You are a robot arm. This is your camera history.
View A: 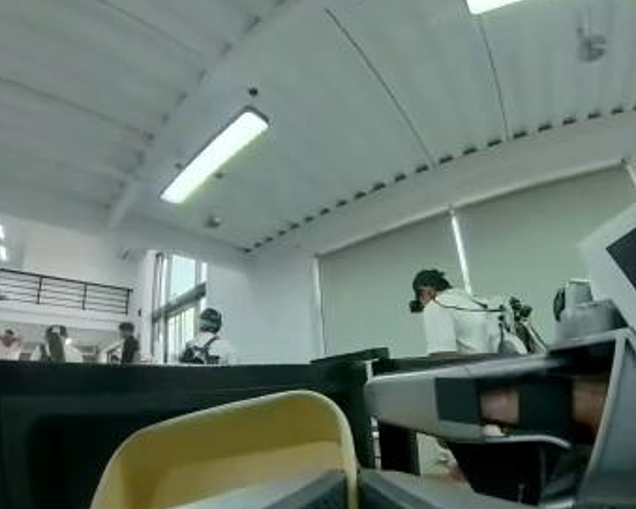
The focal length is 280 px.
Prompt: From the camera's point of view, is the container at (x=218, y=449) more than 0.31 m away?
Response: no

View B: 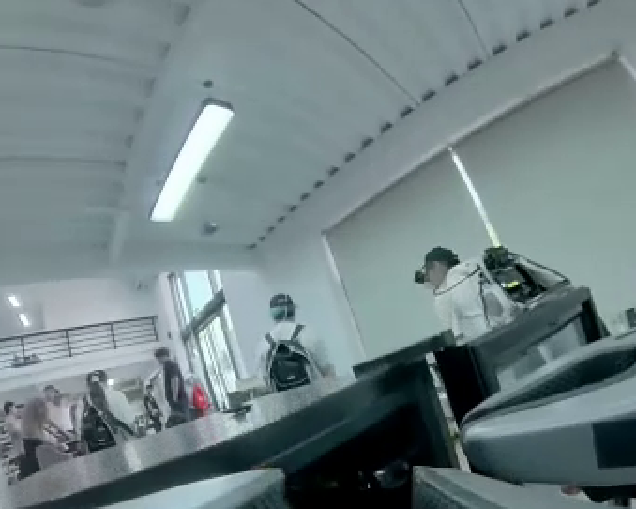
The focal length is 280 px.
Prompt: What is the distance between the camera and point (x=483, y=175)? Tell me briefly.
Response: Point (x=483, y=175) sits about 2.58 m away.

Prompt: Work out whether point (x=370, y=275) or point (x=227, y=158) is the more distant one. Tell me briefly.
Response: Point (x=370, y=275) is deeper.

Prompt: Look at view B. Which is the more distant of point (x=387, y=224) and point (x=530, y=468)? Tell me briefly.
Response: Point (x=387, y=224), I'd say.

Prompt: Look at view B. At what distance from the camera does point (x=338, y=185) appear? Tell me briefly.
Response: Somewhere near 3.62 m.

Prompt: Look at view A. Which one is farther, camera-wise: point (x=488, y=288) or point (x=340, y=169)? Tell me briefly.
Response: It would be point (x=340, y=169).

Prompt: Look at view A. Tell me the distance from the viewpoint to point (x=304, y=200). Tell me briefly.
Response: Approximately 3.56 m.

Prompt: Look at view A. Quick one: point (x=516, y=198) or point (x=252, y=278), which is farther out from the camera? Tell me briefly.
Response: I think point (x=252, y=278).

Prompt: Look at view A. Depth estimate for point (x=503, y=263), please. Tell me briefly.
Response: Approximately 2.50 m.

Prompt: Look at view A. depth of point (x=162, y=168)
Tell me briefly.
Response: About 2.77 m.

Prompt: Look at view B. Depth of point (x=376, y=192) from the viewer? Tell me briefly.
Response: The camera is 3.25 m from point (x=376, y=192).

